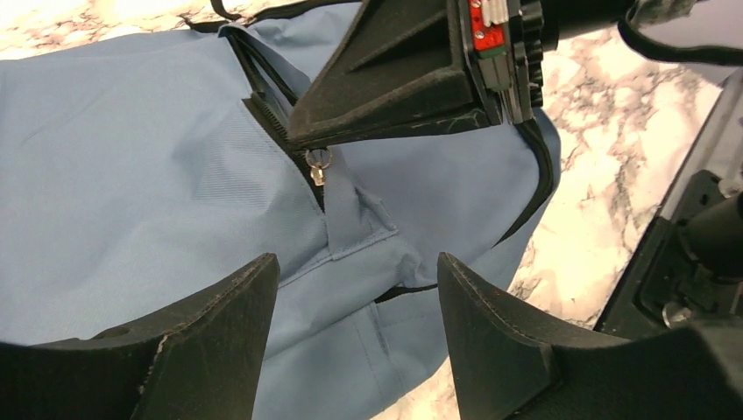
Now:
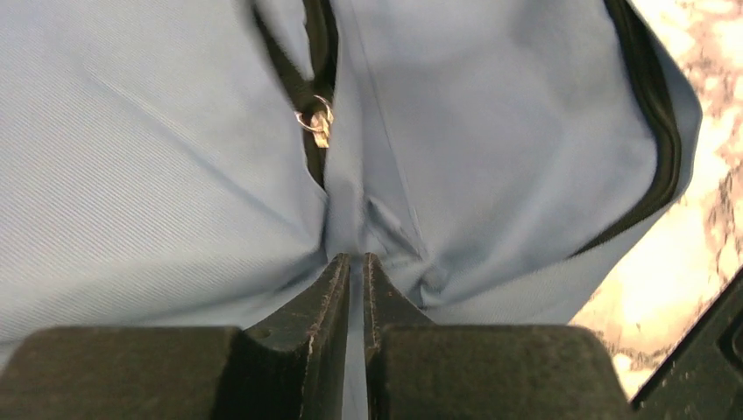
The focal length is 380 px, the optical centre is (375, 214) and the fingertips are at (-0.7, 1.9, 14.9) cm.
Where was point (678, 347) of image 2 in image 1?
[605, 310]
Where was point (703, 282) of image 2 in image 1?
[614, 257]
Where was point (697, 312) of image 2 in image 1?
[614, 280]
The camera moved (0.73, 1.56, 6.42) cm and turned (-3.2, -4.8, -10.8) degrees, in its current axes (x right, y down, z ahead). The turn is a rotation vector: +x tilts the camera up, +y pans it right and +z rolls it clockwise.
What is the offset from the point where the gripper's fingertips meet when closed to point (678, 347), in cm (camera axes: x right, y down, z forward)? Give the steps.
In image 1: (605, 310)
Lens distortion: small
Without the rotation = (605, 310) rotated by (3.2, 4.8, 10.8) degrees = (625, 338)
Shift in x = 625 − 678 = -53 px
Pixels from centre = 625 − 375 = 250 px
Depth = (focal length × move right − pixels from centre × move ahead) ÷ shift = (380 × 0.73 − 250 × 6.42) ÷ (-53) = (277.4 − 1605) ÷ (-53) = -1327.6 ÷ (-53) = 25.0 cm
Right of the camera ≈ 20.3 cm
Down from the camera ≈ 8.9 cm
From the fingertips = (right, down, depth) − fingertips = (20.3, 8.9, 25.0) − (-0.7, 1.9, 14.9) = (21.0, 7.0, 10.1) cm
Would the fingertips close on that exact spot? no
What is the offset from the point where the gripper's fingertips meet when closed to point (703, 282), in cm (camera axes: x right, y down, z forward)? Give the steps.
In image 1: (614, 257)
Lens distortion: small
Without the rotation = (614, 257) rotated by (3.2, 4.8, 10.8) degrees = (647, 287)
Shift in x = 647 − 703 = -56 px
Pixels from centre = 647 − 375 = 272 px
Depth = (focal length × move right − pixels from centre × move ahead) ÷ shift = (380 × 0.73 − 272 × 6.42) ÷ (-56) = (277.4 − 1746.24) ÷ (-56) = -1468.84 ÷ (-56) = 26.2 cm
Right of the camera ≈ 22.9 cm
Down from the camera ≈ 4.8 cm
From the fingertips = (right, down, depth) − fingertips = (22.9, 4.8, 26.2) − (-0.7, 1.9, 14.9) = (23.6, 2.9, 11.3) cm
Would the fingertips close on that exact spot? no
